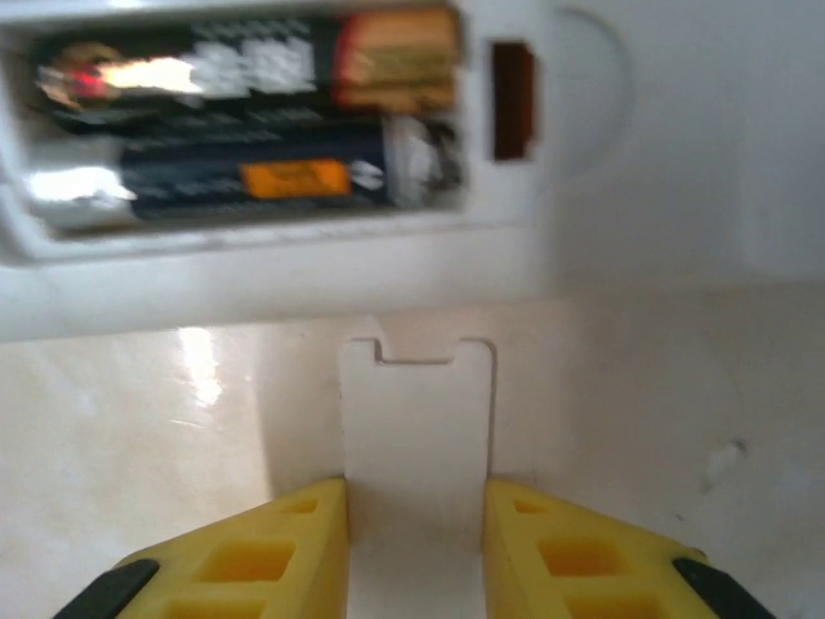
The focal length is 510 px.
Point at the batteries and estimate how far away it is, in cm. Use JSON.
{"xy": [258, 178], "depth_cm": 5.4}
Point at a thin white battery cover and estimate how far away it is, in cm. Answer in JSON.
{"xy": [417, 400], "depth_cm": 8.6}
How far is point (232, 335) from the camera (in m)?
0.082
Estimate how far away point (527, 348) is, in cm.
8.3
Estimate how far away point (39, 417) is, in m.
0.086
